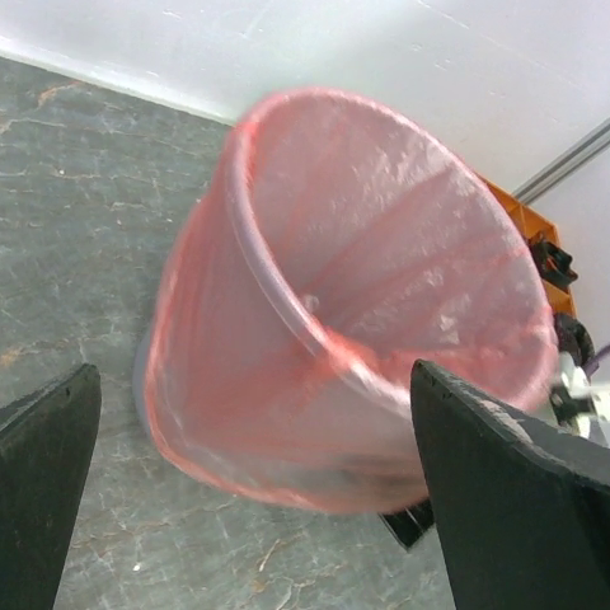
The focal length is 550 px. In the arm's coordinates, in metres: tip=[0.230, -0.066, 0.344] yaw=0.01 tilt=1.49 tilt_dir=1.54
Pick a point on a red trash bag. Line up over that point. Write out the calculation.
Red trash bag: at (351, 267)
Spot straight below the gripper: (43, 563)
Error right in the picture ~ 0.179 m
Error up in the picture ~ 0.221 m
Picture right, in the arm's axes = (cos(yaw), sin(yaw)) = (cos(0.01), sin(0.01)) = (1.000, 0.010)
Picture up, in the arm's axes = (-sin(yaw), cos(yaw)) = (-0.010, 1.000)
Move = error right * picture right + error up * picture up = 0.179 * (1.000, 0.010) + 0.221 * (-0.010, 1.000) = (0.177, 0.223) m
Goal = tip + move = (0.230, -0.066) + (0.177, 0.223) = (0.407, 0.157) m
Distance to move = sqrt(0.177**2 + 0.223**2) = 0.285 m
Lined up already (within 0.02 m)? 0.285 >= 0.02, so no
